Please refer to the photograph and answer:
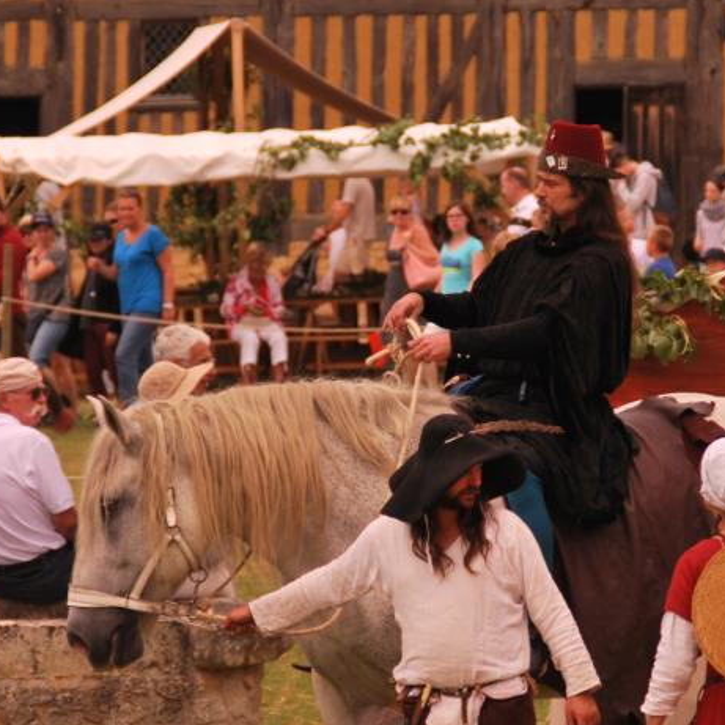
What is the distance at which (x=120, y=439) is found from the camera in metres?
12.7

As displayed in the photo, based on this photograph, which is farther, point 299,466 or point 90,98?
point 90,98

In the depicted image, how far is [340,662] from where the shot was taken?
13058 mm

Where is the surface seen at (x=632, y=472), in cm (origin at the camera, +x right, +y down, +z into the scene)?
(86, 35, 1385)

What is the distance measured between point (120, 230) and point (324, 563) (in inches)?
1007

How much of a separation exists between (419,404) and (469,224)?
74.1 ft

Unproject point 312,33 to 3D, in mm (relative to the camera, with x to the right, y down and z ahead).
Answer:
(-552, -3608, 48023)

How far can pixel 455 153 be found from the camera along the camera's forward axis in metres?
39.0

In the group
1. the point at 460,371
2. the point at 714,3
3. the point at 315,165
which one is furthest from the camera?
the point at 714,3

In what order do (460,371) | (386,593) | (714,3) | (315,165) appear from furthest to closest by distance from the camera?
(714,3)
(315,165)
(460,371)
(386,593)

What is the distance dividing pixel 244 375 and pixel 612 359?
76.4 ft

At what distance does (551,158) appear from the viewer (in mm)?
13738

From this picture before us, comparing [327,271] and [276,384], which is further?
[327,271]

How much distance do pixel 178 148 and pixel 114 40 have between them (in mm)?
10757

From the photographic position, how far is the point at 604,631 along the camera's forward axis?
44.4 ft

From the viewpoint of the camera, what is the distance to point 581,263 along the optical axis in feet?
44.6

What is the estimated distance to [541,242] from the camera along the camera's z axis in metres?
14.0

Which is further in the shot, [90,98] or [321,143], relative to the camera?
[90,98]

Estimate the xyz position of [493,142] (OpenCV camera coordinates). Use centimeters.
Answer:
(117, -198, 3933)

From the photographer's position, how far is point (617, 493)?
13548 mm

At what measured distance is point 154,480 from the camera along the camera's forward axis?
41.4 ft

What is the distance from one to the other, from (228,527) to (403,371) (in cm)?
174

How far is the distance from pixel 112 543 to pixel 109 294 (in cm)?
2527
